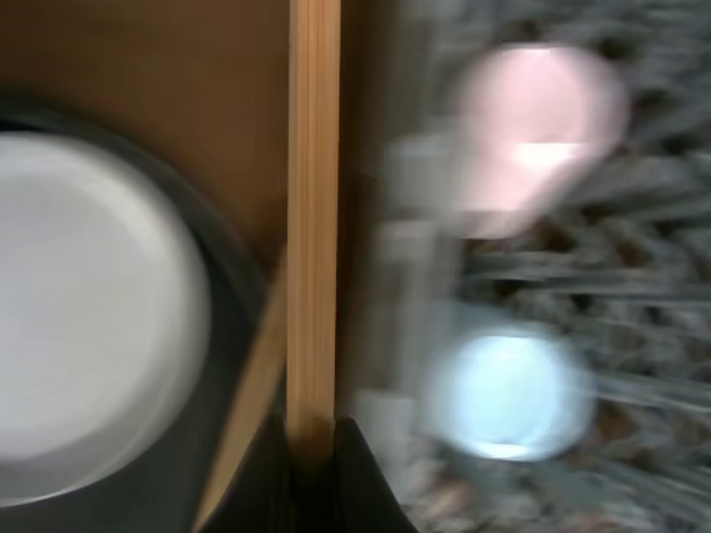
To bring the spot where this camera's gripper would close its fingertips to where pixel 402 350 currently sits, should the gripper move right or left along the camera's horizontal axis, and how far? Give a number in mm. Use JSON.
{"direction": "right", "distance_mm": 31}

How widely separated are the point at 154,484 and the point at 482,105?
25.7 centimetres

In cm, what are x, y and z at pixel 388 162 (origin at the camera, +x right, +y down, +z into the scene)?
(1.7, -5.6, 26.3)

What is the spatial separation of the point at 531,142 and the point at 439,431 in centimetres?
12.5

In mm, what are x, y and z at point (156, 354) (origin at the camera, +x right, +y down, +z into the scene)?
(-112, 49, 259)

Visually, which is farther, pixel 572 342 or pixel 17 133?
pixel 572 342

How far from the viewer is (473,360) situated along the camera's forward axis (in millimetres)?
201

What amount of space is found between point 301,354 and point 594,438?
11.02 inches

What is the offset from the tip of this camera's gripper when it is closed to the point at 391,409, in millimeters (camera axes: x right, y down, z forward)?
(26, 32, 134)

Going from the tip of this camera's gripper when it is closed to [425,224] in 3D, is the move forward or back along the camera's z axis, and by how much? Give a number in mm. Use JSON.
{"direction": "forward", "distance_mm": 137}

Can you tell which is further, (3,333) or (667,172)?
(667,172)

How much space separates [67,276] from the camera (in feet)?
0.822

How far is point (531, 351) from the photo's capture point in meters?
0.204

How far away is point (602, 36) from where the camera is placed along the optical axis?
323 millimetres

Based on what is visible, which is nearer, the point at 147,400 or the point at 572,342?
the point at 147,400

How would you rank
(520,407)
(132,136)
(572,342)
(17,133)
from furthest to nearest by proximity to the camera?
(572,342)
(132,136)
(17,133)
(520,407)

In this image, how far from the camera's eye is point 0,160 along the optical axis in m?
0.237

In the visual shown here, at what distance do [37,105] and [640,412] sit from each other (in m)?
0.408

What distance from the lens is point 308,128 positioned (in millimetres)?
96

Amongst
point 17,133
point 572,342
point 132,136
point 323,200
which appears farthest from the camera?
point 572,342

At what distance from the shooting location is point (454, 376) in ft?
0.655

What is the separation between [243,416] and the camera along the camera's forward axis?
257 mm

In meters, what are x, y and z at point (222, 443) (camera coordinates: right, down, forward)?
(-0.075, 0.100, 0.265)

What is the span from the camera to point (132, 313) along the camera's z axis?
0.258 metres

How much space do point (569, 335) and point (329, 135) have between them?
0.861ft

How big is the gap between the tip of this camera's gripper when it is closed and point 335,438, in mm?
14
